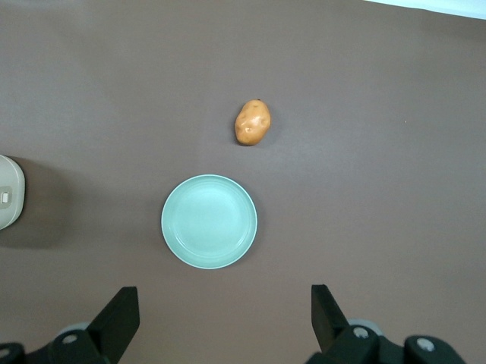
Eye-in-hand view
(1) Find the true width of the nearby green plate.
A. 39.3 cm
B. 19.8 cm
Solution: B. 19.8 cm
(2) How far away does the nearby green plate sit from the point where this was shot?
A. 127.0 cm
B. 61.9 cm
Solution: B. 61.9 cm
